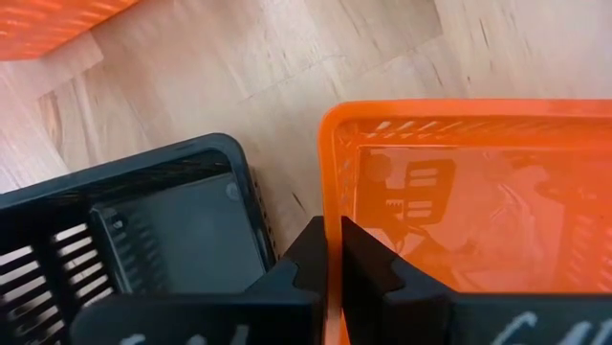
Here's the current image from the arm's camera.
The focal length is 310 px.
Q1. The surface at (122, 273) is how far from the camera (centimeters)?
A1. About 16 cm.

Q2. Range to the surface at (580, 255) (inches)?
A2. 5 in or so.

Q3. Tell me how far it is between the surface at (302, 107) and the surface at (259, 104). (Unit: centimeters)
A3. I'd say 2 cm.

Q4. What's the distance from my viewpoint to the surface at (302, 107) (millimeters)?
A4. Looks like 137 mm.

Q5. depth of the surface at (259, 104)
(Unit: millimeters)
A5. Maybe 139 mm.

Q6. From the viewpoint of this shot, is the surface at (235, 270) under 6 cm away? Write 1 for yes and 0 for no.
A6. 0

